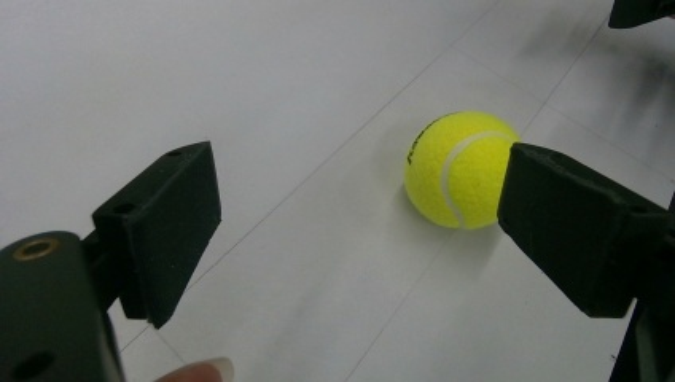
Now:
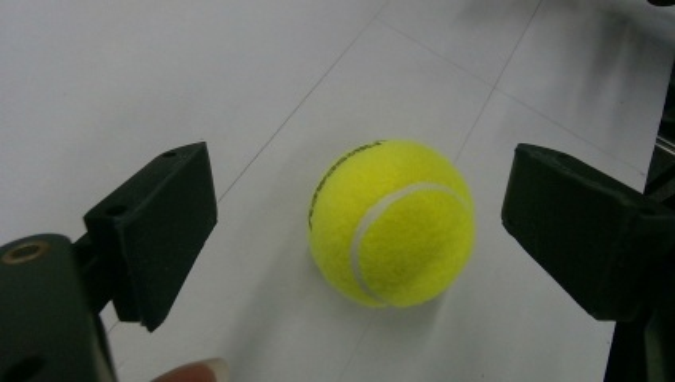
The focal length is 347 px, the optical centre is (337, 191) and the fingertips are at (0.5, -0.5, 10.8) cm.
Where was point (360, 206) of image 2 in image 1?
[452, 140]
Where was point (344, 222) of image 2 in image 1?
[440, 151]
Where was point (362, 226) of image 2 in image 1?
[453, 153]
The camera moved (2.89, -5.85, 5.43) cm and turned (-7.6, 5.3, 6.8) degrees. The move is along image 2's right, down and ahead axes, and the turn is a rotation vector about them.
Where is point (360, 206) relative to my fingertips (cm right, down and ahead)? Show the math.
Match in image 1: (452, 140)
Lens distortion: small
Corrected for the turn = (452, 140) rotated by (7.6, -5.3, -6.8) degrees = (411, 82)
Shift in y = 82 - 206 = -124 px
Pixels from centre = 82 - 191 = -109 px
Depth = (focal length × move down - pixels from centre × move ahead) / shift = (347 × (-5.85) - (-109) × 5.43) / (-124) = (-2029.95 - (-591.87)) / (-124) = -1438.08 / (-124) = 11.6 cm
Right of the camera = (x - centre x) × depth / focal length = (360 - 337) × 11.6 / 347 = 0.8 cm
Down from the camera = (y - centre y) × depth / focal length = (206 - 191) × 11.6 / 347 = 0.5 cm
Offset = (right, down, depth) - fingertips = (0.8, 0.5, 11.6) - (0.5, -0.5, 10.8) = (0.3, 1.0, 0.8) cm
Between the fingers? maybe
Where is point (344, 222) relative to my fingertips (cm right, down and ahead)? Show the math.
Match in image 1: (440, 151)
Lens distortion: small
Corrected for the turn = (440, 151) rotated by (7.6, -5.3, -6.8) degrees = (400, 95)
Shift in y = 95 - 222 = -127 px
Pixels from centre = 95 - 191 = -96 px
Depth = (focal length × move down - pixels from centre × move ahead) / shift = (347 × (-5.85) - (-96) × 5.43) / (-127) = (-2029.95 - (-521.28)) / (-127) = -1508.67 / (-127) = 11.9 cm
Right of the camera = (x - centre x) × depth / focal length = (344 - 337) × 11.9 / 347 = 0.2 cm
Down from the camera = (y - centre y) × depth / focal length = (222 - 191) × 11.9 / 347 = 1.1 cm
Offset = (right, down, depth) - fingertips = (0.2, 1.1, 11.9) - (0.5, -0.5, 10.8) = (-0.3, 1.6, 1.1) cm
Between the fingers? maybe
